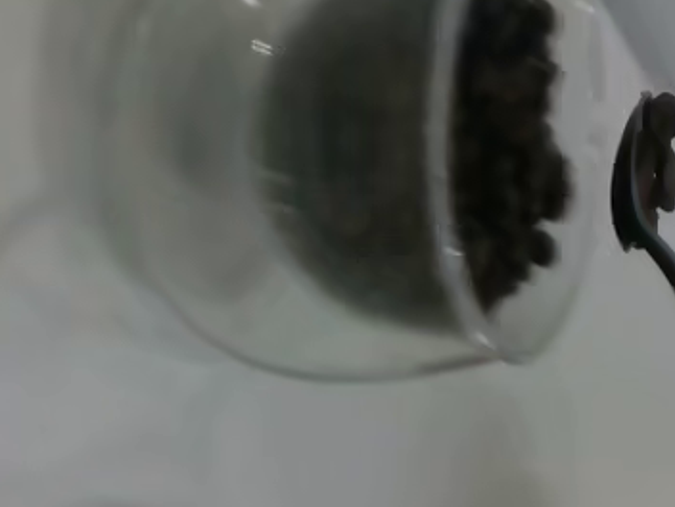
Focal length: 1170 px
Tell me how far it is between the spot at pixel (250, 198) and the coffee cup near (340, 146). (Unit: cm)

approximately 6.9 cm

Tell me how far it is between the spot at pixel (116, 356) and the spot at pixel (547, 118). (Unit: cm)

approximately 10.0 cm

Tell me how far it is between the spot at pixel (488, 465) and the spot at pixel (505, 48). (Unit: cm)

approximately 21.2 cm

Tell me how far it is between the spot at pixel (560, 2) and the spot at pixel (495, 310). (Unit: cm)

approximately 6.5 cm

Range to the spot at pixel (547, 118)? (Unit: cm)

approximately 24.1 cm

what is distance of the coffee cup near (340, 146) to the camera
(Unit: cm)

approximately 21.1 cm

